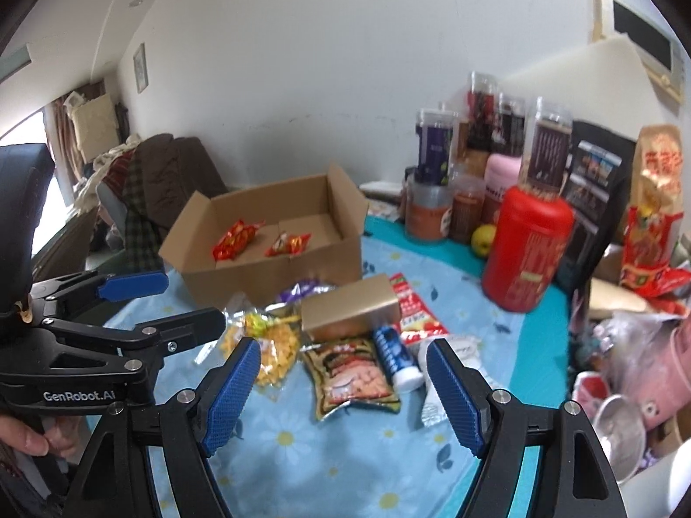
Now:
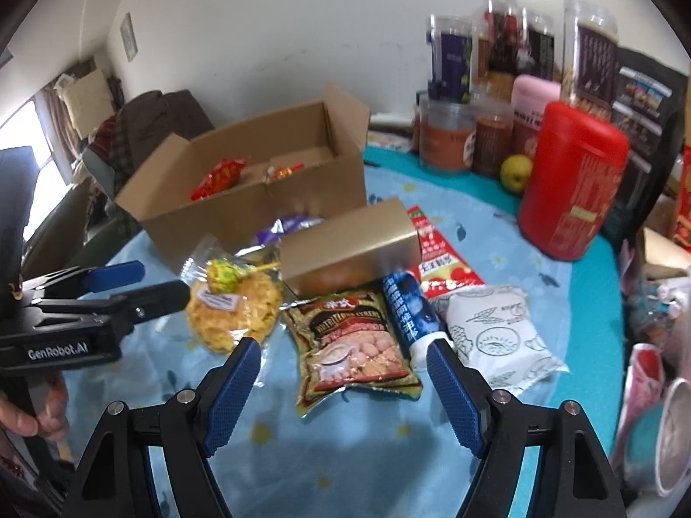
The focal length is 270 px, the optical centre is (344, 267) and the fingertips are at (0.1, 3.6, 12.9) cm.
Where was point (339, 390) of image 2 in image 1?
[344, 404]
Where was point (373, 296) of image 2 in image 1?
[366, 343]
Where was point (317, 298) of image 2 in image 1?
[326, 343]
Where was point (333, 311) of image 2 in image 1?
[339, 353]
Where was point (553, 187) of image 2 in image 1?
[507, 257]
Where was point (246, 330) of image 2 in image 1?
[274, 365]
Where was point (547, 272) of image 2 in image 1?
[502, 322]
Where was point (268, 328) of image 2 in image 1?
[289, 364]
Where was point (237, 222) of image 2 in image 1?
[263, 282]
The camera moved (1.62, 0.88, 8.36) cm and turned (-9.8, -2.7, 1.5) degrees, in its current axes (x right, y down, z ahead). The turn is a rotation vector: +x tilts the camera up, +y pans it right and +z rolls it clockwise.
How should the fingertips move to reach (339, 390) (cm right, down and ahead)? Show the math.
Same point in image 1: (344, 404)
Lens distortion: too large to triangulate
Depth by eye ≈ 14.1 cm
Right of the camera ≈ -0.3 cm
Down from the camera ≈ 6.9 cm
Offset = (right, down, depth) − fingertips = (-0.3, 6.9, 14.1) − (0.1, 3.6, 12.9) = (-0.4, 3.3, 1.2) cm
Between the fingers? no
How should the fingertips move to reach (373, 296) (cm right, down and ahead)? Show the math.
Same point in image 1: (366, 343)
Lens distortion: small
With the camera's turn undone = (366, 343) rotated by (9.8, 2.7, -1.5) degrees = (379, 295)
Disparity in x = 379 − 373 = 6 px, too small to triangulate
Depth by eye ≈ 20.6 cm
Right of the camera = (x − centre x) × depth ÷ focal length = (373 − 344) × 20.6 ÷ 270 = 2.2 cm
Down from the camera = (y − centre y) × depth ÷ focal length = (296 − 267) × 20.6 ÷ 270 = 2.2 cm
Offset = (right, down, depth) − fingertips = (2.2, 2.2, 20.6) − (0.1, 3.6, 12.9) = (2.1, -1.4, 7.7) cm
Between the fingers? no
